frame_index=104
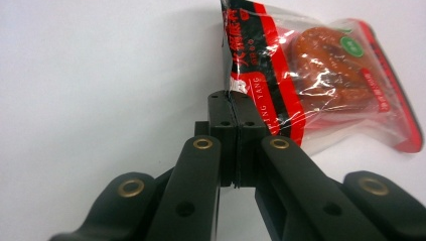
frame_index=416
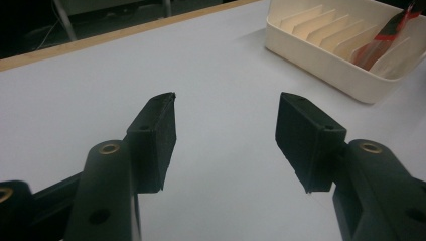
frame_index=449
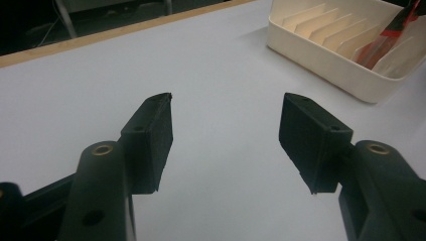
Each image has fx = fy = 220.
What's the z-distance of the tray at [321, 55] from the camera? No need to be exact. 33 centimetres.
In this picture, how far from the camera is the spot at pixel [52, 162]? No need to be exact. 22 centimetres.
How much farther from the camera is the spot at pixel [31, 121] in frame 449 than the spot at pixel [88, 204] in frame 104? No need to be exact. 15 centimetres.
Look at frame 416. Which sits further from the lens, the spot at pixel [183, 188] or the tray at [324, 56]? The tray at [324, 56].
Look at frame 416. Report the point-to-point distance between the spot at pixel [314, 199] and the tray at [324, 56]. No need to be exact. 21 centimetres.
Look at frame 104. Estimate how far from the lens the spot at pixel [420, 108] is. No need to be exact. 16 centimetres.
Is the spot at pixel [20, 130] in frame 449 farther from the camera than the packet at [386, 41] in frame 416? No.
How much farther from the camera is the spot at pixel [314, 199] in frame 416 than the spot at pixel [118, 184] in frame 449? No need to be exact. 16 centimetres.
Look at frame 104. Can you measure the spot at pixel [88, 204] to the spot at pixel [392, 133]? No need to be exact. 18 centimetres.
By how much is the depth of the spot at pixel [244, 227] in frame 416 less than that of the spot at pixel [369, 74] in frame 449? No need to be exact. 9 centimetres.
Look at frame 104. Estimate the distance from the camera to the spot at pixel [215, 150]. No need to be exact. 8 centimetres.
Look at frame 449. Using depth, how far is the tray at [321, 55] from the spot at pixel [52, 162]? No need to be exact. 37 centimetres.
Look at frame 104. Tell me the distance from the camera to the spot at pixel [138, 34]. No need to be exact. 15 centimetres.
